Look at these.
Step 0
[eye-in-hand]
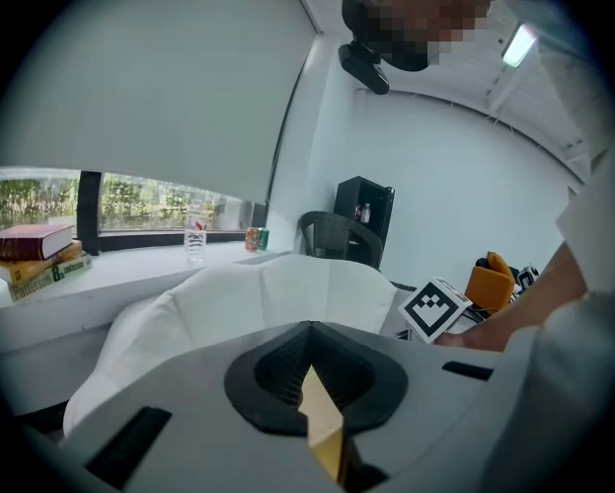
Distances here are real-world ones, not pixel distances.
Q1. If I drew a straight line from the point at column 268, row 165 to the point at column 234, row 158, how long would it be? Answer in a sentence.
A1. The point at column 234, row 158 lies at a distance from the point at column 268, row 165 of about 28.4cm.

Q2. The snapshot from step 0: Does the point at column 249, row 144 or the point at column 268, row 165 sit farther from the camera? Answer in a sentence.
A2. Comparing the point at column 268, row 165 and the point at column 249, row 144, the more distant object is the point at column 268, row 165.

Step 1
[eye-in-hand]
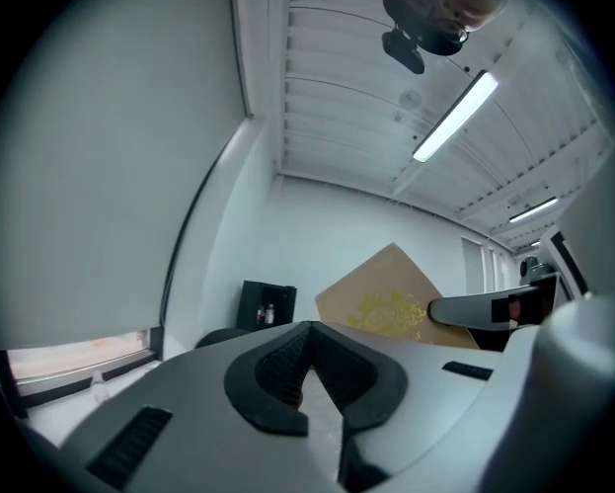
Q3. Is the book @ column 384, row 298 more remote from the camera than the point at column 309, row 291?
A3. no

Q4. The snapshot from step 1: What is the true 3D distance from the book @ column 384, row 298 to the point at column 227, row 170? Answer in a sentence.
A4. Measured in 3D, the distance from the book @ column 384, row 298 to the point at column 227, row 170 is 132.0cm.

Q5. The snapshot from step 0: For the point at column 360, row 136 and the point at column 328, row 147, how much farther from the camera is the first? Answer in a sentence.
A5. Taking the point at column 328, row 147 as the reference, the point at column 360, row 136 is farther away by 63.0cm.

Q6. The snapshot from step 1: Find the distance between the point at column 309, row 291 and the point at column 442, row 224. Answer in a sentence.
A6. The distance from the point at column 309, row 291 to the point at column 442, row 224 is 320.0cm.

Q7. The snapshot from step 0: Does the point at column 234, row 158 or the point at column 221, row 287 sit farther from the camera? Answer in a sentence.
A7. As for the point at column 234, row 158 and the point at column 221, row 287, the farther away is the point at column 234, row 158.

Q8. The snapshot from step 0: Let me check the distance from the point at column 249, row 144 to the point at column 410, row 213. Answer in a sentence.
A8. Going straight from the point at column 249, row 144 to the point at column 410, row 213 covers 181.8cm.

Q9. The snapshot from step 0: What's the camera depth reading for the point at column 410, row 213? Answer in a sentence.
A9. The estimated depth of the point at column 410, row 213 from the camera is 159.1cm.

